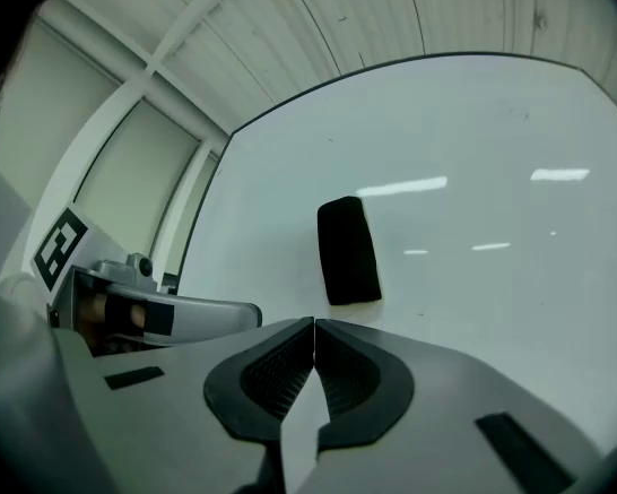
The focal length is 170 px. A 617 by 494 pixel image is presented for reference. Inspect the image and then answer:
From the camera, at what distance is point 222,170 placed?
457 mm

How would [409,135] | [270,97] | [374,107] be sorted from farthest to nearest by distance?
[270,97] → [374,107] → [409,135]

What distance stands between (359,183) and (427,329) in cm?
18.4

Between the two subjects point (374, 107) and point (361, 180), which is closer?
point (361, 180)

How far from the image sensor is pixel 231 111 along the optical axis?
1.32 metres

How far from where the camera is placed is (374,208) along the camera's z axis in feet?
0.62

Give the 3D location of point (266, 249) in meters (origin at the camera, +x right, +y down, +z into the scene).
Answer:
(-0.066, 0.004, 0.261)

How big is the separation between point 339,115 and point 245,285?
352mm

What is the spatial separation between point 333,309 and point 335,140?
0.26 metres

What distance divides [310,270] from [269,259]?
73mm

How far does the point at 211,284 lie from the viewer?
1.031ft

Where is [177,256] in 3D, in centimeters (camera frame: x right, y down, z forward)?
(-130.7, 11.0, 149.0)

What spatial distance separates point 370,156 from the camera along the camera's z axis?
0.21 meters

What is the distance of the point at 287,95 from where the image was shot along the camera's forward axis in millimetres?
1205

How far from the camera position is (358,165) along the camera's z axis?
218 millimetres

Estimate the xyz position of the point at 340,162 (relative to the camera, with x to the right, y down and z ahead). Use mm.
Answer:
(49, -128, 237)

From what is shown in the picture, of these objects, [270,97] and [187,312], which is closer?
[187,312]

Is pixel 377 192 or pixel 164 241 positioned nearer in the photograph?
pixel 377 192

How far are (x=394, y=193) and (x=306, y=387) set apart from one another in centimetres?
24.8

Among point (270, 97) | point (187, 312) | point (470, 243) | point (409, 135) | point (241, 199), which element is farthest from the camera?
point (270, 97)

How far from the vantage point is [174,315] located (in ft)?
0.31

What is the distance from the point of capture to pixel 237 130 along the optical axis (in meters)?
0.52

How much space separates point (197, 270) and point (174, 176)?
5.392 ft
